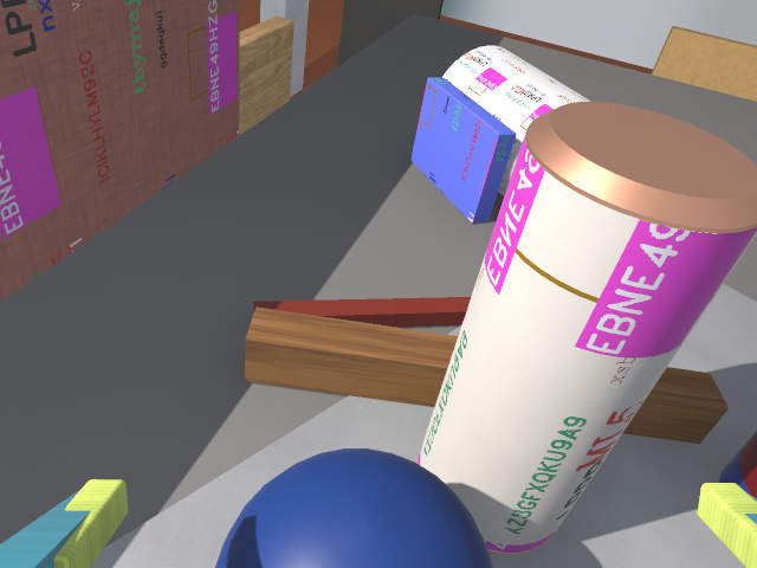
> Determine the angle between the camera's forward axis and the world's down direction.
52°
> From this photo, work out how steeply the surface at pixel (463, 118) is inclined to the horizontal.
90°
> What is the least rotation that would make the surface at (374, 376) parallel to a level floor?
90°
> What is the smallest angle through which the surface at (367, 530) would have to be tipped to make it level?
8°
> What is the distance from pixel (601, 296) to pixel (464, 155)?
0.238 m
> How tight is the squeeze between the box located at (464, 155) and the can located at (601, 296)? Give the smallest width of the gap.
0.151 m
